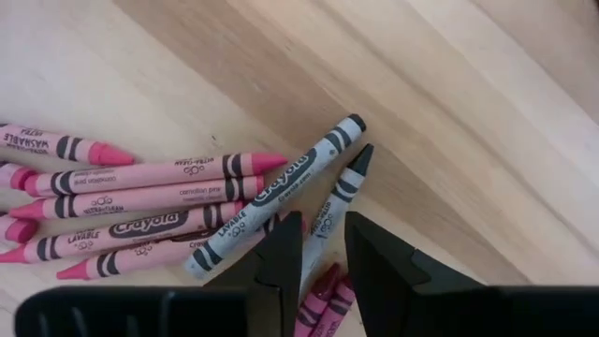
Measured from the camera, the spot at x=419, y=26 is 12 centimetres away.
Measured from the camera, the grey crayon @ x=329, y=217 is 11 centimetres away.
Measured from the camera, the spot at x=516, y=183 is 12 centimetres away.
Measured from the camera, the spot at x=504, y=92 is 12 centimetres away.
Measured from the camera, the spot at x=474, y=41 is 12 centimetres away.
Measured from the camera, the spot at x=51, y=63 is 11 centimetres away.
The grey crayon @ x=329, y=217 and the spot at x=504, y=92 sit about 8 centimetres from each other.
